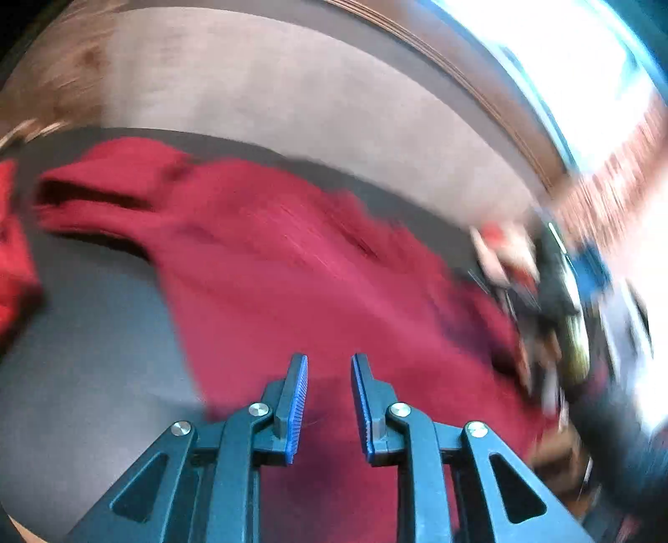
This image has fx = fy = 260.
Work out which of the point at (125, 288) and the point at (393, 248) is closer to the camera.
point at (125, 288)

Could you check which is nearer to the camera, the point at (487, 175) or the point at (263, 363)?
point at (263, 363)

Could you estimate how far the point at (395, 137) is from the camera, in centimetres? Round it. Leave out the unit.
49

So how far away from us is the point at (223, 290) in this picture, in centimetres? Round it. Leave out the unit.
19

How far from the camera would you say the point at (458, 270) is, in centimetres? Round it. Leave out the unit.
43

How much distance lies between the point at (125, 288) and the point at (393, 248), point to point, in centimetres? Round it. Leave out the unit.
32

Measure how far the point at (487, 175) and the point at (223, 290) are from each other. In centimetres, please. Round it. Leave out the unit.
75

